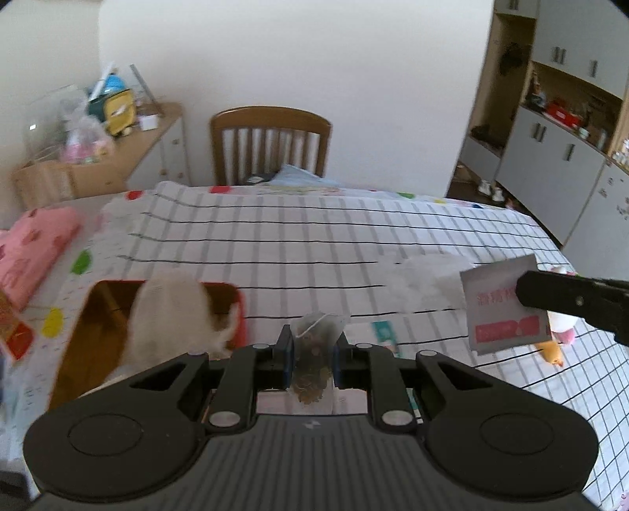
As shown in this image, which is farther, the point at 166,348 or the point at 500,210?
the point at 500,210

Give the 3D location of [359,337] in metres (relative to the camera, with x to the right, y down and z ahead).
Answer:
(0.051, 0.081, 0.309)

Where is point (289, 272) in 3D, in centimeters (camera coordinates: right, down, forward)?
(-3.1, 1.5, 40.3)

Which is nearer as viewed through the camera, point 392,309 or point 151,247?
point 392,309

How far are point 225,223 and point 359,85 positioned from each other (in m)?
0.91

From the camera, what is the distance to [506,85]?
2.09 m

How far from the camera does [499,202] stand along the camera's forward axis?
2.31 metres

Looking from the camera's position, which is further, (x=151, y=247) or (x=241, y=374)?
(x=151, y=247)

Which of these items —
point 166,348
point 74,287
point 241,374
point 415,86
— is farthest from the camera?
point 415,86

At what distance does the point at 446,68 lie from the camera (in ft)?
3.21

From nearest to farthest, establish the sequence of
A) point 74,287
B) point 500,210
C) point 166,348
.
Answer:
point 166,348 < point 74,287 < point 500,210

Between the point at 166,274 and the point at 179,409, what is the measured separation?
0.24 meters

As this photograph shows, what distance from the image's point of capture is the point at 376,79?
1.00m

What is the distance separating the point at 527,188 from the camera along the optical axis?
1.96 metres

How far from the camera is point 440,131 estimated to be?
1190 millimetres

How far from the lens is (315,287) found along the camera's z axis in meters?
0.39

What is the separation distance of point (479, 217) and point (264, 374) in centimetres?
63.9

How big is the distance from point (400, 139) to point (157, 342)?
1.26 metres

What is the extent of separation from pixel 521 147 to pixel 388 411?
2781mm

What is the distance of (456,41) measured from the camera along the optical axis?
0.88 m

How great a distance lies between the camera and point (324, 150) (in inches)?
40.06

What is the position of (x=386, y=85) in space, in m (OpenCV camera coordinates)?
(0.304, -0.720, 1.026)

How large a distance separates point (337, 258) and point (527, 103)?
2633 mm
